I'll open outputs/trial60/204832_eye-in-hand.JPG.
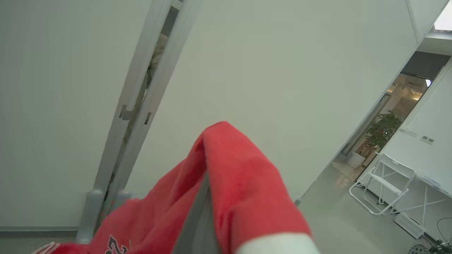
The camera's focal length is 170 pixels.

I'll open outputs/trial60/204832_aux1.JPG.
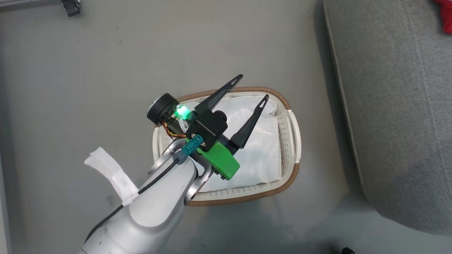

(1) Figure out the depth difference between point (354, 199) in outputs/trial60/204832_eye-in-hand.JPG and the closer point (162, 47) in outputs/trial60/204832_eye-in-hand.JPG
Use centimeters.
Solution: 174.7
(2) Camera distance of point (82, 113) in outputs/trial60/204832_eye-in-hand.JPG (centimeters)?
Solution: 38.5
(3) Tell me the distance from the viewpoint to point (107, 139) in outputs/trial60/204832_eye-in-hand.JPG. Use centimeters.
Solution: 43.2
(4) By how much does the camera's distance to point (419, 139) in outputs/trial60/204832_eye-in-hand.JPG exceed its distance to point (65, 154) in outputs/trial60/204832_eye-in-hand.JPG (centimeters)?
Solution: 171.9
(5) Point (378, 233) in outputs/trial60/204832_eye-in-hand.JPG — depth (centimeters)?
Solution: 159.2
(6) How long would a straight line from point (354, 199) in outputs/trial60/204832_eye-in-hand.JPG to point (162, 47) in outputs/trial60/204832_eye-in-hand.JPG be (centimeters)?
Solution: 264.4
